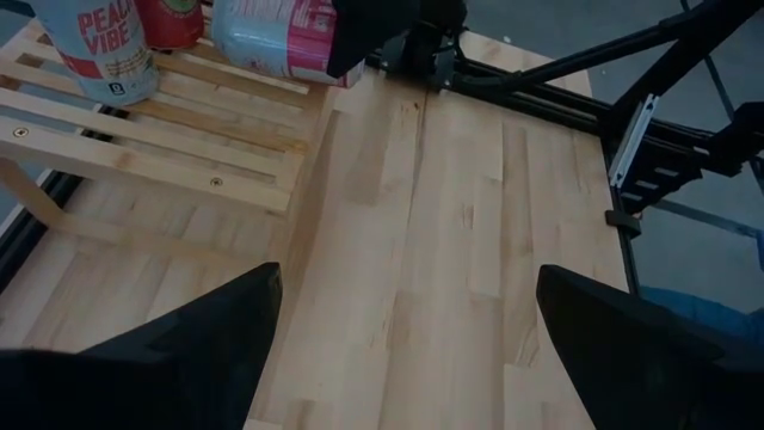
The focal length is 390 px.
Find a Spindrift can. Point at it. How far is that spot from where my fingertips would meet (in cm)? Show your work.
Where the fingertips would meet: pixel (420, 286), depth ≈ 11.0 cm
Spindrift can: pixel (93, 28), depth ≈ 24.6 cm
Ahead = object depth - fingertip depth = 24.6 - 11.0 = 13.6 cm
Right of the fingertips ≈ -19.8 cm
Down from the fingertips ≈ -14.2 cm
Distance = √(ahead² + right² + down²) = √(13.6² + (-19.8)² + (-14.2)²) = 27.9 cm
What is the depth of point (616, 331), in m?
0.078
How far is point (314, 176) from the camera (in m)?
0.517
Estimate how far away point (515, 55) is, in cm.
76.3
